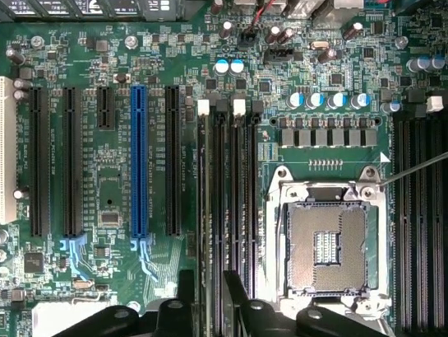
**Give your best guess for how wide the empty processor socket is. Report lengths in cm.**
4.7 cm

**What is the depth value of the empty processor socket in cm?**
20.2 cm

